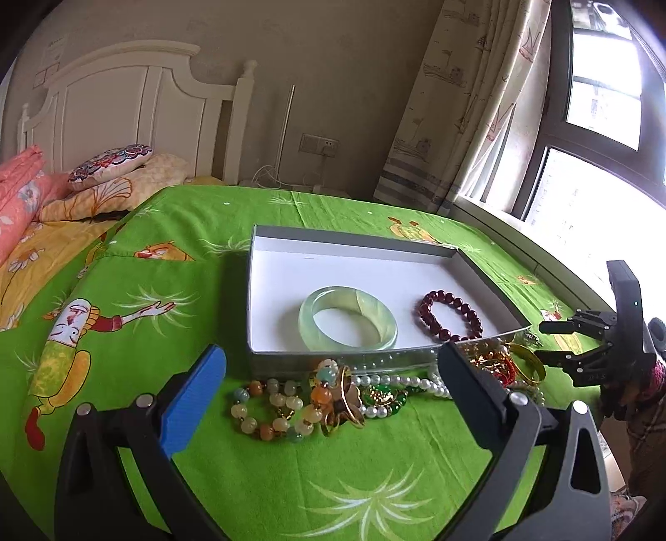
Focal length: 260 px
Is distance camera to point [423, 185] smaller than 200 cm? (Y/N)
Y
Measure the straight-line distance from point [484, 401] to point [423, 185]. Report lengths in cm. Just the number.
98.3
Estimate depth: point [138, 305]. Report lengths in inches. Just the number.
6.7
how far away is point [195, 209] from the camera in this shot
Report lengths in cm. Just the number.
34.2
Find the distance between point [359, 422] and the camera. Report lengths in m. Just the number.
0.120
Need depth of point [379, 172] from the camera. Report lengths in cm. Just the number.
124.3
